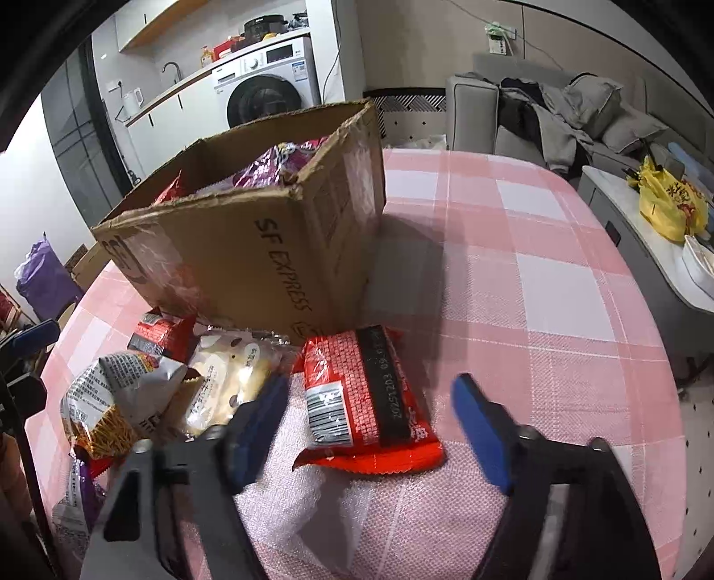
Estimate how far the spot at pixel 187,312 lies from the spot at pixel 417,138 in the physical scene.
They're about 215.1 cm apart.
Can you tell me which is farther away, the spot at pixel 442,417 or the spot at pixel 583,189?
The spot at pixel 583,189 is deeper.
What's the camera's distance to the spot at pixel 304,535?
The depth is 9.8 cm.
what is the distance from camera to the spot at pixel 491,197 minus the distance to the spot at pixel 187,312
It's 10.2 cm deeper.
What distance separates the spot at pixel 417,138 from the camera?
The depth is 180.0 cm.
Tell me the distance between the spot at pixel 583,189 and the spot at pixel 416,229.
It's about 84.2 cm.
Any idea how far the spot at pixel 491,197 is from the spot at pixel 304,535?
About 34.5 cm, straight-line.
